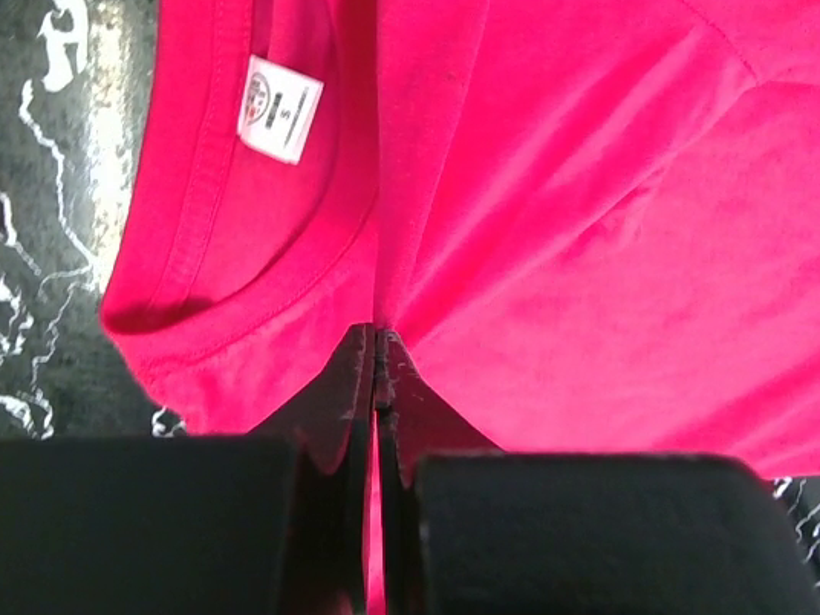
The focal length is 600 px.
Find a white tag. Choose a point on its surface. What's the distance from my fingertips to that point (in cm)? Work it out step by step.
Where the fingertips would meet: at (377, 341), depth ≈ 14.9 cm
White tag: at (282, 97), depth ≈ 17.8 cm
Ahead = object depth - fingertip depth = 17.8 - 14.9 = 2.9 cm
Right of the fingertips ≈ -2.9 cm
Down from the fingertips ≈ -6.9 cm
Distance = √(ahead² + right² + down²) = √(2.9² + (-2.9)² + (-6.9)²) = 8.0 cm
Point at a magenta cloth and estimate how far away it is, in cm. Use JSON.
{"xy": [582, 173], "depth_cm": 22.0}
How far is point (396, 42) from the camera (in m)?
0.179
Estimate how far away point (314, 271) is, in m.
0.224
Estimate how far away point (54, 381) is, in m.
0.232
